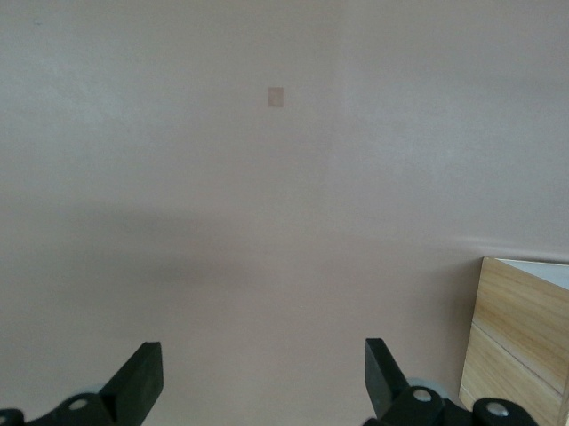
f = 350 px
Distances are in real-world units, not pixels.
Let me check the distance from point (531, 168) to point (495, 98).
12.6cm

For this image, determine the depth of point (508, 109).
53.6cm

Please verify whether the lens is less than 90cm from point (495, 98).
yes

